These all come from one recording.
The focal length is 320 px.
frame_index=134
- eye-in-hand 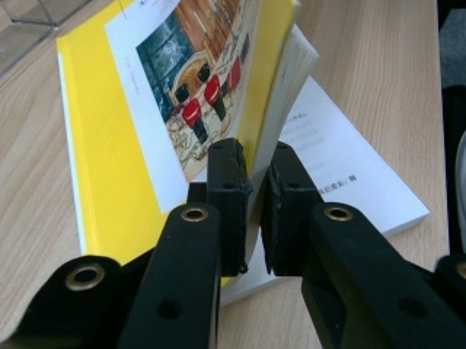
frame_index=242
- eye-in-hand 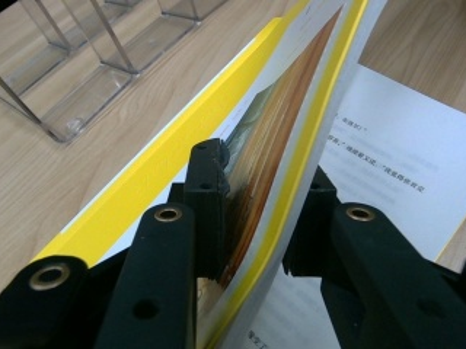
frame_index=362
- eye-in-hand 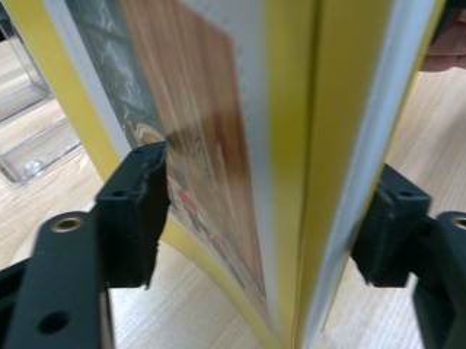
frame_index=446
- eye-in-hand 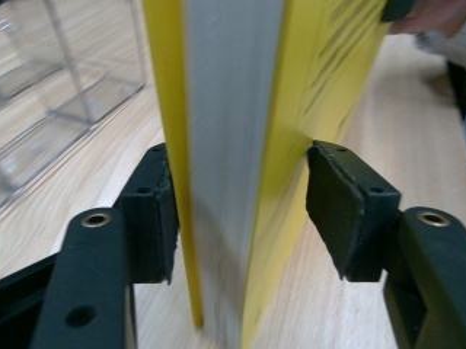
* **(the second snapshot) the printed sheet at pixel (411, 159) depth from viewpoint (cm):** 16.9
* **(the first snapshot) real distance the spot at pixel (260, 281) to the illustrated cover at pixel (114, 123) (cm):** 13.0
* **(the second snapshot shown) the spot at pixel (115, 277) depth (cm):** 7.1
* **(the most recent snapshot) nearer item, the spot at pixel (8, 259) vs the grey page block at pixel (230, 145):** grey page block at pixel (230, 145)
